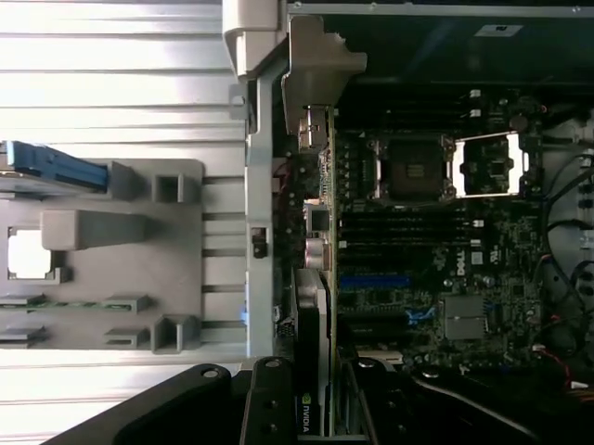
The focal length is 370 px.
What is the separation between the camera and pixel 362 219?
386 millimetres

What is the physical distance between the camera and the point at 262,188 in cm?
23.5

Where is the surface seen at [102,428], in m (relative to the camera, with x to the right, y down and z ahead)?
(-0.039, 0.041, 0.074)

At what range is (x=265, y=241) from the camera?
237 mm

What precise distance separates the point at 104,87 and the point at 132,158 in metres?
0.086

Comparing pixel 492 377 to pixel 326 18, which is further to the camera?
pixel 492 377

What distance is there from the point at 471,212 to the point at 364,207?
0.384 feet

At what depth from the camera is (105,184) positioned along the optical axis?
35.6cm

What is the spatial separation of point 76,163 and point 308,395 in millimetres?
283

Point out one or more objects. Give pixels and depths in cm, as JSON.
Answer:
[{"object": "gpu", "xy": [316, 324], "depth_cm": 12.9}]

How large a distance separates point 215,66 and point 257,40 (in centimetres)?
18.4

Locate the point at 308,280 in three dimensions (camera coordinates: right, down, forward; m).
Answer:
(0.005, 0.021, 0.145)

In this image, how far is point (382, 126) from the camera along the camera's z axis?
1.273ft

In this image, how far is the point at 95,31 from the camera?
397 millimetres

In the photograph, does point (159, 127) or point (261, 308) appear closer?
point (261, 308)

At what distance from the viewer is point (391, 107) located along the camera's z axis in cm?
38.8

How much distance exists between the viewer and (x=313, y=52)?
0.121 m
